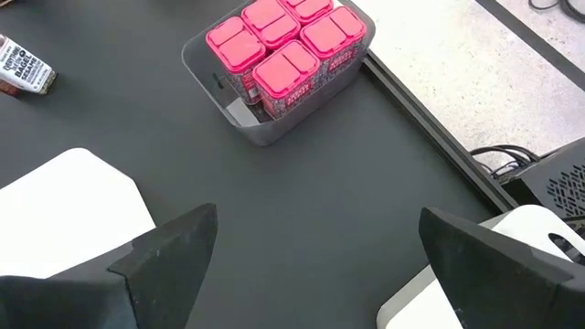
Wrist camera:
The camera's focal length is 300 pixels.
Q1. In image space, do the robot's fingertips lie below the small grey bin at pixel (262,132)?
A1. yes

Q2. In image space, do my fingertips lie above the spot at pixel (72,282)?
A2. yes

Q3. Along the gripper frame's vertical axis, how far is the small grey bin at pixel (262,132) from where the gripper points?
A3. down 1.0 inches

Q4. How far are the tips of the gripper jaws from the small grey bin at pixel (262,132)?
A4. around 9.1 inches

